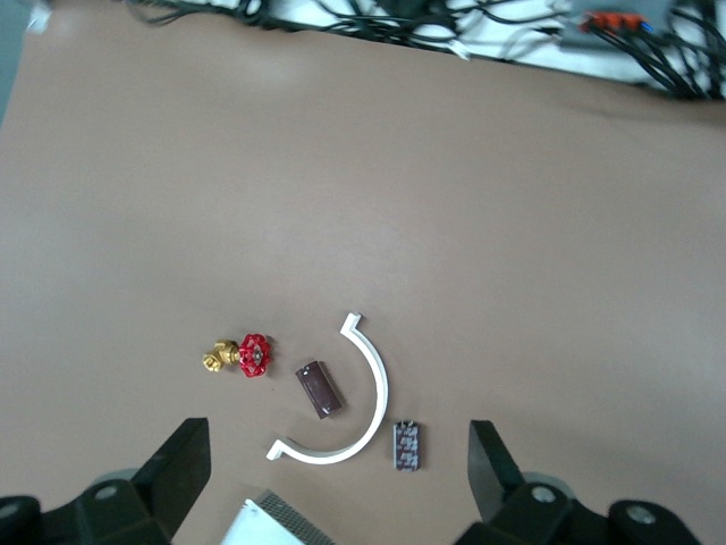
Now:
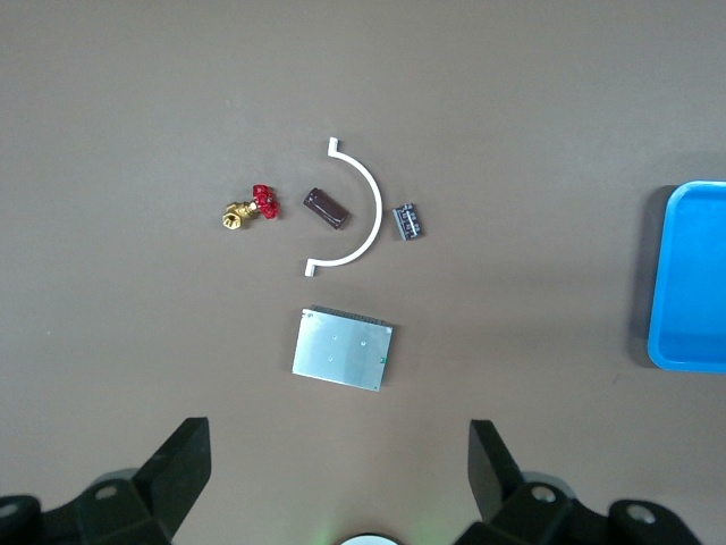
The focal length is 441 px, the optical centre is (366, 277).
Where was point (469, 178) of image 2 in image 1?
[502, 423]
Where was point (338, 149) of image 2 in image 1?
[357, 327]
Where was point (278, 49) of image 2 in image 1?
[334, 195]
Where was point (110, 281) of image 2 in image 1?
[82, 365]
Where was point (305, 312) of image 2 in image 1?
[248, 504]
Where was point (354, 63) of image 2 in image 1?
[410, 237]
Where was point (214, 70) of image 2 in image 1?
[262, 195]
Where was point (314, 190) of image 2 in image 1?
[314, 363]
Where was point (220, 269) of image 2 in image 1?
[187, 403]
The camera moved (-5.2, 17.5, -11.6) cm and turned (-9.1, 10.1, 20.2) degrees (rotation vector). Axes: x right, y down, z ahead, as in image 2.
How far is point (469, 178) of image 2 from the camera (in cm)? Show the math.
In image 1: (502, 423)
Lens distortion: small
With the camera's turn undone = (502, 423) rotated by (9.1, -10.1, -20.2) degrees = (446, 307)
Parallax in y = 307 - 178 = 129 px
Pixels from centre = 307 - 277 = 30 px
Depth = (focal length · move down - pixels from centre · move ahead) / parallax = (441 · 17.5 - 30 · (-11.6)) / 129 = (7717.5 - (-348)) / 129 = 8065.5 / 129 = 62.5 cm
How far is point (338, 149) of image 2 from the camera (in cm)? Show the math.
In image 1: (357, 327)
Lens distortion: small
With the camera's turn undone = (357, 327) rotated by (9.1, -10.1, -20.2) degrees = (286, 272)
Parallax in y = 272 - 149 = 123 px
Pixels from centre = 272 - 277 = -5 px
Depth = (focal length · move down - pixels from centre · move ahead) / parallax = (441 · 17.5 - (-5) · (-11.6)) / 123 = (7717.5 - 58) / 123 = 7659.5 / 123 = 62.3 cm
